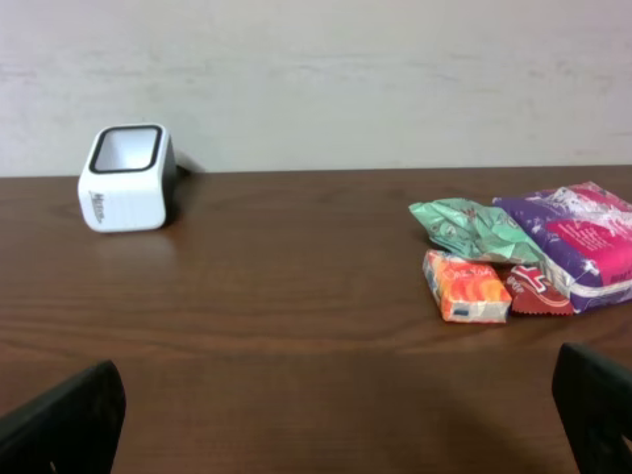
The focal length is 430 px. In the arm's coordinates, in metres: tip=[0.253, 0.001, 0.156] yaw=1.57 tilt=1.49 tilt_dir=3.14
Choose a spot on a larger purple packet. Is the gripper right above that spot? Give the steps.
Larger purple packet: at (595, 244)
Spot straight below the gripper: below the picture
Gap right in the picture ≈ 0.212 m
Gap up in the picture ≈ 0.228 m
Picture right, in the arm's axes = (cos(yaw), sin(yaw)) = (cos(1.57), sin(1.57)) = (0.001, 1.000)
Picture up, in the arm's axes = (-sin(yaw), cos(yaw)) = (-1.000, 0.001)
Move = gap right × picture right + gap up × picture up = 0.212 × (0.001, 1.000) + 0.228 × (-1.000, 0.001) = (-0.228, 0.212) m
Target = tip + move = (0.253, 0.001) + (-0.228, 0.212) = (0.025, 0.213) m
Distance to move = √((-0.228)² + 0.212²) = 0.311 m
Lined up (within 0.02 m)? 0.311 ≥ 0.02, so no
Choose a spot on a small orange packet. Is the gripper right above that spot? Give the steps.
Small orange packet: at (466, 289)
Spot straight below the gripper: below the picture
Gap right in the picture ≈ 0.108 m
Gap up in the picture ≈ 0.210 m
Picture right, in the arm's axes = (cos(yaw), sin(yaw)) = (cos(1.57), sin(1.57)) = (0.001, 1.000)
Picture up, in the arm's axes = (-sin(yaw), cos(yaw)) = (-1.000, 0.001)
Move = gap right × picture right + gap up × picture up = 0.108 × (0.001, 1.000) + 0.210 × (-1.000, 0.001) = (-0.210, 0.108) m
Target = tip + move = (0.253, 0.001) + (-0.210, 0.108) = (0.043, 0.109) m
Distance to move = √((-0.210)² + 0.108²) = 0.236 m
Lined up (within 0.02 m)? 0.236 ≥ 0.02, so no
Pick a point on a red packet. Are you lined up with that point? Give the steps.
Red packet: at (541, 292)
Spot straight below the gripper: below the picture
Gap right in the picture ≈ 0.169 m
Gap up in the picture ≈ 0.210 m
Picture right, in the arm's axes = (cos(yaw), sin(yaw)) = (cos(1.57), sin(1.57)) = (0.001, 1.000)
Picture up, in the arm's axes = (-sin(yaw), cos(yaw)) = (-1.000, 0.001)
Move = gap right × picture right + gap up × picture up = 0.169 × (0.001, 1.000) + 0.210 × (-1.000, 0.001) = (-0.210, 0.169) m
Target = tip + move = (0.253, 0.001) + (-0.210, 0.169) = (0.043, 0.170) m
Distance to move = √((-0.210)² + 0.169²) = 0.270 m
Lined up (within 0.02 m)? 0.270 ≥ 0.02, so no
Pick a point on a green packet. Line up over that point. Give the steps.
Green packet: at (477, 228)
Spot straight below the gripper: below the picture
Gap right in the picture ≈ 0.126 m
Gap up in the picture ≈ 0.258 m
Picture right, in the arm's axes = (cos(yaw), sin(yaw)) = (cos(1.57), sin(1.57)) = (0.001, 1.000)
Picture up, in the arm's axes = (-sin(yaw), cos(yaw)) = (-1.000, 0.001)
Move = gap right × picture right + gap up × picture up = 0.126 × (0.001, 1.000) + 0.258 × (-1.000, 0.001) = (-0.258, 0.126) m
Target = tip + move = (0.253, 0.001) + (-0.258, 0.126) = (-0.005, 0.127) m
Distance to move = √((-0.258)² + 0.126²) = 0.287 m
Lined up before the move (within 0.02 m)? 0.287 ≥ 0.02, so no
